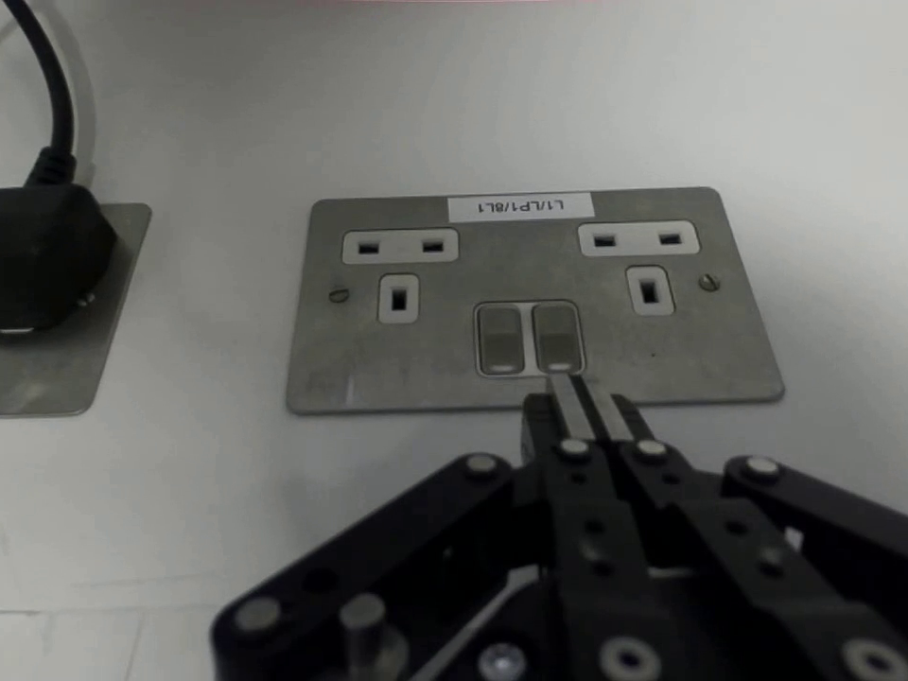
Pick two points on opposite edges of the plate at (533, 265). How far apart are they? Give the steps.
Actual size ≈ 14.7 cm
Edge pixels: (298, 307), (752, 294)
Size in the image = √((752 - 298)² + (307 - 294)²) = 454 px
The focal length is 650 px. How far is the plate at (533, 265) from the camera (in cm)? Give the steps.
Depth = focal length × actual size / size in the image = 650 × 14.7 / 454 = 21.0 cm
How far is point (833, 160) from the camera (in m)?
0.241
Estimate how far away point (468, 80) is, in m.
0.272
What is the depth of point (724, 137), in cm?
24.9
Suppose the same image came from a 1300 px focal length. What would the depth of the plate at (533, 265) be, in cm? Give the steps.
Depth = focal length × actual size / size in the image = 1300 × 14.7 / 454 = 42.1 cm
